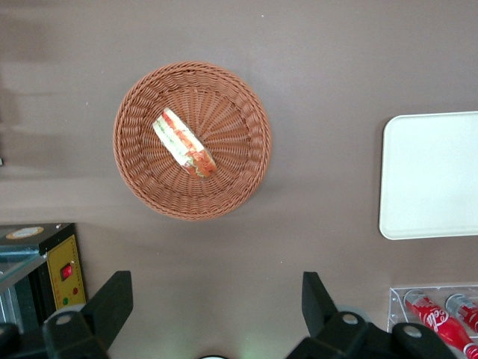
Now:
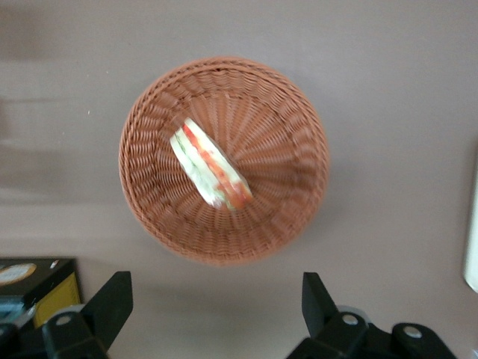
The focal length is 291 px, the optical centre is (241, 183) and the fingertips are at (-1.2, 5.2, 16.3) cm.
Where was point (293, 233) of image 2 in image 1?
[248, 193]
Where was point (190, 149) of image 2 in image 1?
[168, 130]
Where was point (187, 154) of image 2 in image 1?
[165, 133]
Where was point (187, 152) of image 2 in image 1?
[165, 131]
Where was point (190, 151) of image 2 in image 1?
[168, 131]
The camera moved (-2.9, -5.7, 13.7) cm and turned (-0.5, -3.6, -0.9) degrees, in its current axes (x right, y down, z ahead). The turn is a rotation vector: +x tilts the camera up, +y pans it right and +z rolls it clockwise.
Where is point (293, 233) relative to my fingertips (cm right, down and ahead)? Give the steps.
Match in image 1: (248, 193)
Lens distortion: small
Without the rotation = (248, 193) rotated by (0.5, 3.6, 0.9) degrees = (266, 191)
Shift in y = 191 - 233 = -42 px
Pixels from centre = 191 - 183 = 8 px
Depth = (focal length × move down - pixels from centre × move ahead) / shift = (291 × (-5.7) - 8 × 13.7) / (-42) = (-1658.7 - 109.6) / (-42) = -1768.3 / (-42) = 42.1 cm
Right of the camera ≈ 7.7 cm
Down from the camera ≈ 7.3 cm
Offset = (right, down, depth) - fingertips = (7.7, 7.3, 42.1) - (-1.2, 5.2, 16.3) = (8.9, 2.1, 25.8) cm
Would closing now pinch that exact spot? no
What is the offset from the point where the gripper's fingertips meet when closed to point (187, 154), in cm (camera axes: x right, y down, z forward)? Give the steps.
Match in image 1: (165, 133)
Lens distortion: small
Without the rotation = (165, 133) rotated by (0.5, 3.6, 0.9) degrees = (185, 130)
Shift in y = 130 - 154 = -24 px
Pixels from centre = 130 - 183 = -53 px
Depth = (focal length × move down - pixels from centre × move ahead) / shift = (291 × (-5.7) - (-53) × 13.7) / (-24) = (-1658.7 - (-726.1)) / (-24) = -932.6 / (-24) = 38.9 cm
Right of the camera = (x - centre x) × depth / focal length = (187 - 241) × 38.9 / 291 = -7.2 cm
Down from the camera = (y - centre y) × depth / focal length = (154 - 183) × 38.9 / 291 = -3.9 cm
Offset = (right, down, depth) - fingertips = (-7.2, -3.9, 38.9) - (-1.2, 5.2, 16.3) = (-6.0, -9.1, 22.6) cm
Would closing now pinch that exact spot? no
